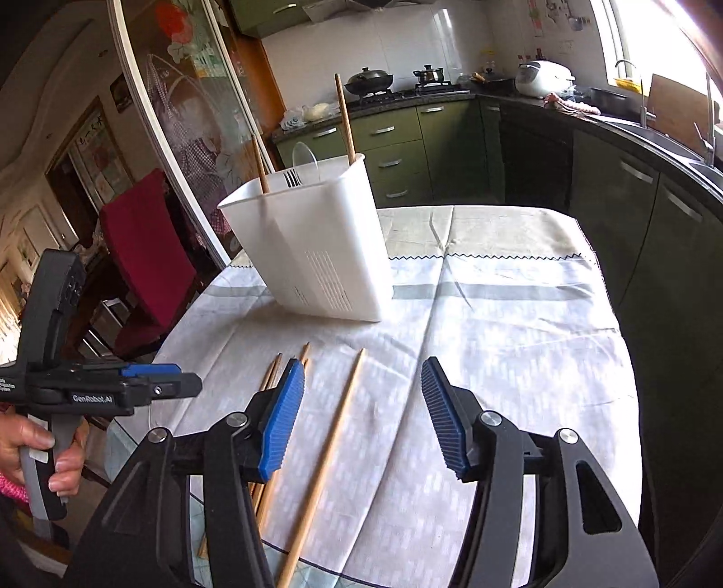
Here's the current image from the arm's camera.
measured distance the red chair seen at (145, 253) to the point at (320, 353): 40 inches.
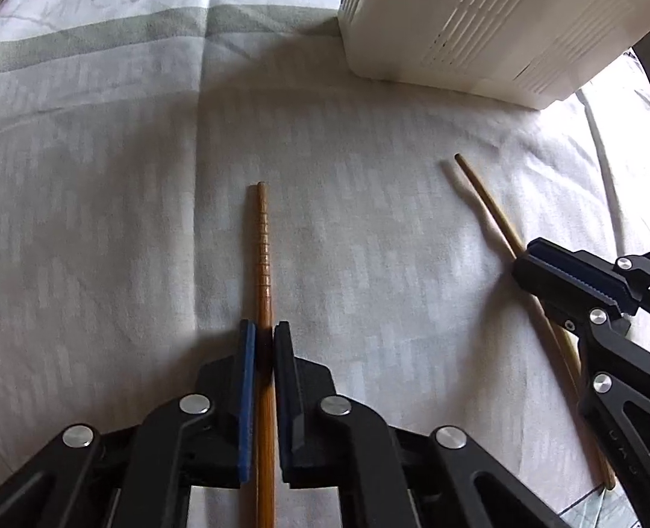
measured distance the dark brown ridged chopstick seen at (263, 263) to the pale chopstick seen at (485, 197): 4 inches.
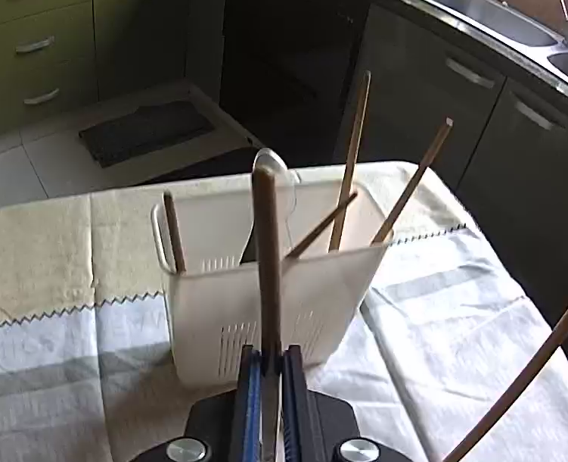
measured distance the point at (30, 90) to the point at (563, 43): 70 inches.
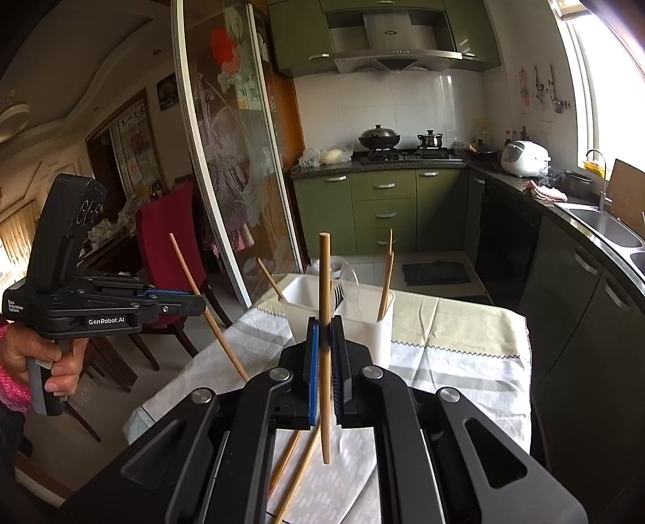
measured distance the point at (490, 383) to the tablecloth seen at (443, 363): 4 inches.
